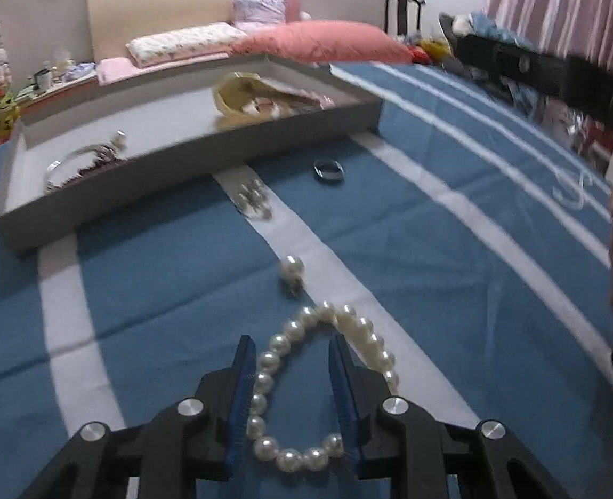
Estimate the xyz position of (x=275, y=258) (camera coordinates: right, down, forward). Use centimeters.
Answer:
(-1.5, 0.4, 16.6)

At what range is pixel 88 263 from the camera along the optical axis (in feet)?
0.488

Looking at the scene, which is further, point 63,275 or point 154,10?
point 154,10

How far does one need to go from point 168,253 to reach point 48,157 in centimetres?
19.5

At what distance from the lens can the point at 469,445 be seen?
0.064 metres

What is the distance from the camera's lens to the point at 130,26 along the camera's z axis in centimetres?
141.1

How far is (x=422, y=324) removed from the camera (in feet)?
0.481

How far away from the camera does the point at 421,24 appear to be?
221.6 cm

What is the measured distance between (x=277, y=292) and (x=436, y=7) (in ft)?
9.776

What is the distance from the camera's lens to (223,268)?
0.157 metres

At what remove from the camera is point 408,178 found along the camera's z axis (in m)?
0.234

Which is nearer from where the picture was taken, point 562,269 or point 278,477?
point 278,477

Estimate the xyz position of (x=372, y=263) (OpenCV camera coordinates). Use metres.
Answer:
(0.035, 0.007, 0.170)

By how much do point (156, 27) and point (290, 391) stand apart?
218.8 centimetres

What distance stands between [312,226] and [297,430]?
0.111m

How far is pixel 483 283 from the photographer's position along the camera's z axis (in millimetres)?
169

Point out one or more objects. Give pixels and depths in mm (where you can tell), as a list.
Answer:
- blue striped cloth (167, 291): 144 mm
- grey tray (188, 168): 201 mm
- dark ring (328, 169)
- pearl bracelet (321, 382)

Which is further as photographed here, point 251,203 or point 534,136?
point 534,136
